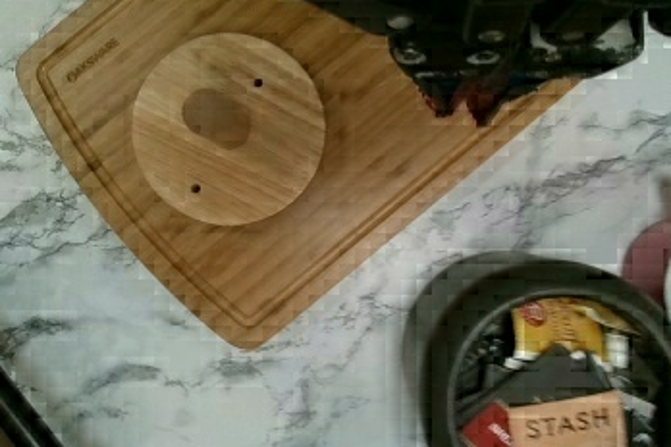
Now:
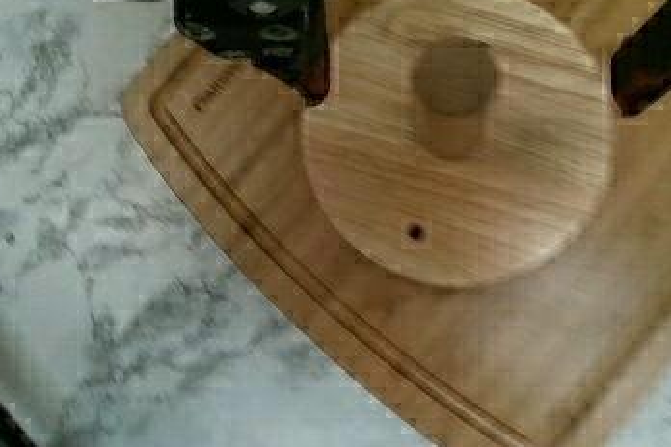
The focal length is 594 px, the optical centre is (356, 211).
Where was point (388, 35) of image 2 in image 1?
[199, 59]
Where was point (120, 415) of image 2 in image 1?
out of view
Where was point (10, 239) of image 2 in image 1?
out of view
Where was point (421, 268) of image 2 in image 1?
[195, 210]
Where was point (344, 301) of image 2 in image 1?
[150, 223]
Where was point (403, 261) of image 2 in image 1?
[185, 204]
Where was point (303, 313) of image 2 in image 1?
[122, 225]
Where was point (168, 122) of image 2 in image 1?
[47, 84]
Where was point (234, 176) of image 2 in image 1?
[87, 130]
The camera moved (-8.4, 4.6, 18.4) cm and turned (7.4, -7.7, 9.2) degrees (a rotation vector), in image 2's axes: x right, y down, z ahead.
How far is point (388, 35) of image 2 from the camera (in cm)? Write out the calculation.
Same point in image 1: (199, 59)
Lens distortion: small
Without the rotation = (199, 59) rotated by (-7.4, 7.7, -9.2) degrees = (269, 161)
Disparity in y = 161 - 35 = 126 px
Pixels from centre = 161 - 211 = -50 px
Depth = (focal length × move down - pixels from centre × move ahead) / disparity = (594 × 4.6 - (-50) × 18.4) / 126 = (2732.4 - (-920)) / 126 = 3652.4 / 126 = 29.0 cm
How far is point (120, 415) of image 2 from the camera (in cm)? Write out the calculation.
Same point in image 1: out of view, so can't triangulate
Estimated depth ≈ 32.0 cm
